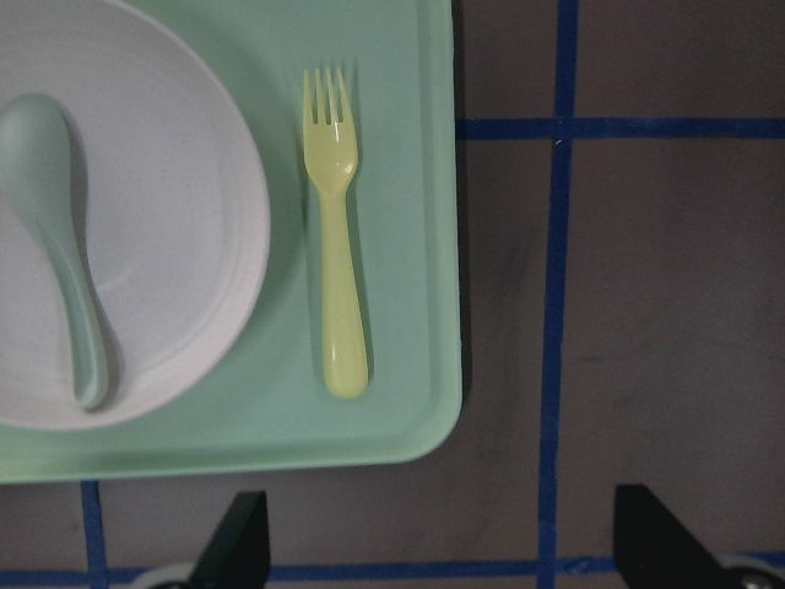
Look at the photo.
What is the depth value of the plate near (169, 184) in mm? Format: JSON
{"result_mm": 268}
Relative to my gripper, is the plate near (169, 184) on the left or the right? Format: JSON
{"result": "left"}
